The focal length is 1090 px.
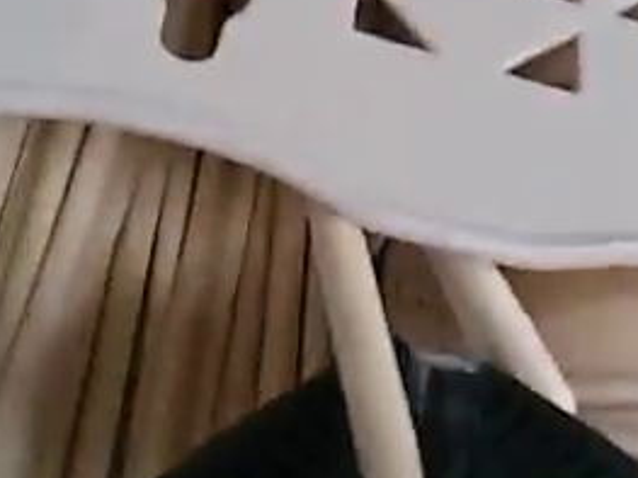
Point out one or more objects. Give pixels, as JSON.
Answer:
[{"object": "single chopstick", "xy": [379, 464]}]

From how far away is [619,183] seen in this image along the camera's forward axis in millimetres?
150

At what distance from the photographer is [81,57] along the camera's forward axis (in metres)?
0.14

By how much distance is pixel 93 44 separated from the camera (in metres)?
0.14

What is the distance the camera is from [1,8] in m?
0.14

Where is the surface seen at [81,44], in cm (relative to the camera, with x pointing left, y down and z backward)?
(2.9, -2.4, -14.1)

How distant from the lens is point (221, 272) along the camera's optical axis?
0.622 ft

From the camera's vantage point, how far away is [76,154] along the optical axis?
191mm

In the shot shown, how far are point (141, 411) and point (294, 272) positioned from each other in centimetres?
3.5

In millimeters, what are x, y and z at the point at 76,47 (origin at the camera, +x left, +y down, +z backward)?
(30, -24, -140)

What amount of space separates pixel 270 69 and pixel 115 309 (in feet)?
0.19

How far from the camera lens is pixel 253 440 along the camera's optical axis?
117 millimetres

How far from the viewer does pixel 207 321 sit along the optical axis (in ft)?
0.60
